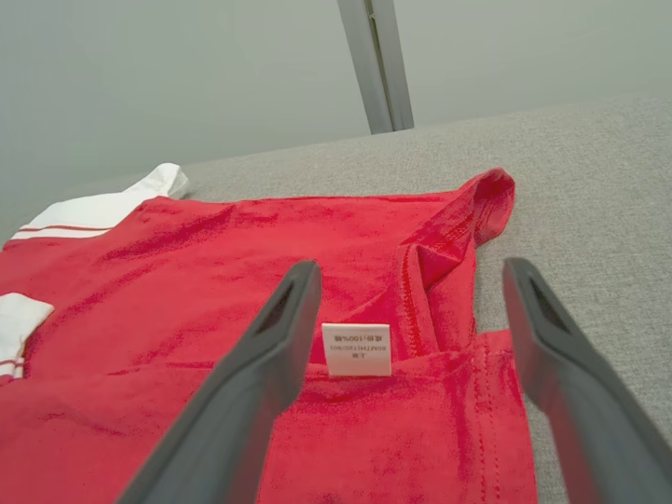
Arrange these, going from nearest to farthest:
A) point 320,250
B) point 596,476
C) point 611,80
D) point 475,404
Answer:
point 596,476 < point 475,404 < point 320,250 < point 611,80

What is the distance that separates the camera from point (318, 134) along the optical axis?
0.783 m

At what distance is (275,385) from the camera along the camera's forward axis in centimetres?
8.3

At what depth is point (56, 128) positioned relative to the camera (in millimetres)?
856

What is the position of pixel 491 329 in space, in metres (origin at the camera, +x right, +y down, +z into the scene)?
(0.077, 0.038, 0.218)

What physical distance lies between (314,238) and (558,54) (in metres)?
0.551

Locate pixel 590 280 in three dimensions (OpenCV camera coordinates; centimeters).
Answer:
(13.2, 1.5, 22.4)

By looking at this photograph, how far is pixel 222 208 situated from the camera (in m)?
0.349

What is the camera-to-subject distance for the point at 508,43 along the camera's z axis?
25.14 inches

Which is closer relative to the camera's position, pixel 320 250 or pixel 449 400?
pixel 449 400

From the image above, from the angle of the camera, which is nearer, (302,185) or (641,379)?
(641,379)

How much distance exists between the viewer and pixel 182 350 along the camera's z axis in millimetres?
261

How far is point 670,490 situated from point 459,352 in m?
0.136

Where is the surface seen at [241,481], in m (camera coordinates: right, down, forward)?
(-0.013, 0.033, 0.069)

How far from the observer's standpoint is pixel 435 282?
0.774ft

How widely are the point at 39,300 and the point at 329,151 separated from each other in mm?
259

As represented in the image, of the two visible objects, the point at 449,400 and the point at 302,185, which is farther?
the point at 302,185

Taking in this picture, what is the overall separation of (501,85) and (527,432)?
2.102 ft

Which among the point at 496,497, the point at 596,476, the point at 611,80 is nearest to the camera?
the point at 596,476

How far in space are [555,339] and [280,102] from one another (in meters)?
0.739

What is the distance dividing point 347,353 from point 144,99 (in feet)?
2.451

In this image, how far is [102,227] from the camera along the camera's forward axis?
39.8cm

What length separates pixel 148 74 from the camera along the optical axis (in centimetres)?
76.6
